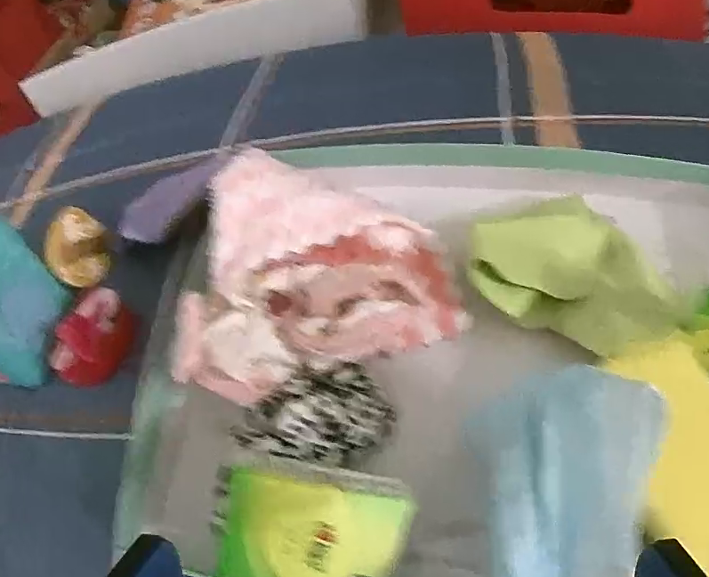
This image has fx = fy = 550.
What depth would a depth sensor at the camera report for the surface at (x=618, y=200), in cm? Leave out the unit.
Answer: 28.2
What depth would a depth sensor at the camera report for the surface at (x=132, y=529), in cm? Leave out the unit.
Answer: 21.1
What depth would a depth sensor at the camera report for the surface at (x=63, y=98), in cm? Leave out the unit.
Answer: 56.7
What depth would a depth sensor at the camera report for the surface at (x=565, y=564), in cm? Leave out the unit.
Answer: 14.8
What depth would a depth sensor at the camera report for the surface at (x=343, y=339), in cm? Leave out the unit.
Answer: 20.5
What depth would a depth sensor at the camera report for the surface at (x=610, y=162), in cm? Leave out the unit.
Answer: 27.0
I want to know how far the surface at (x=624, y=277) is from the camera. In cm, please. Leave out the unit.
Answer: 24.0
